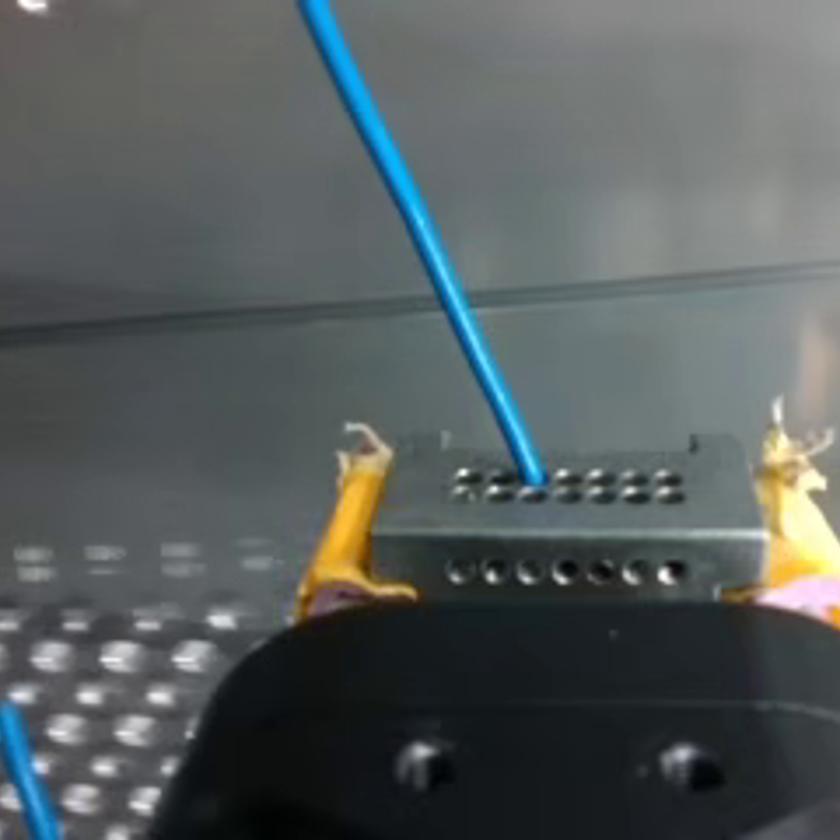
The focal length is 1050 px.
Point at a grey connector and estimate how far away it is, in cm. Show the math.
Pixel: (561, 544)
Opposite edges: (379, 514), (757, 514)
Size in pixels = 757 - 379 = 378 px
True size ~ 4.1 cm
Distance = focal length * true size / size in pixels = 1050 * 4.1 / 378 = 11.4 cm
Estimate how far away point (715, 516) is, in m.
0.112
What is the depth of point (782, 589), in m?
0.111
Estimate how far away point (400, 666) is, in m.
0.078
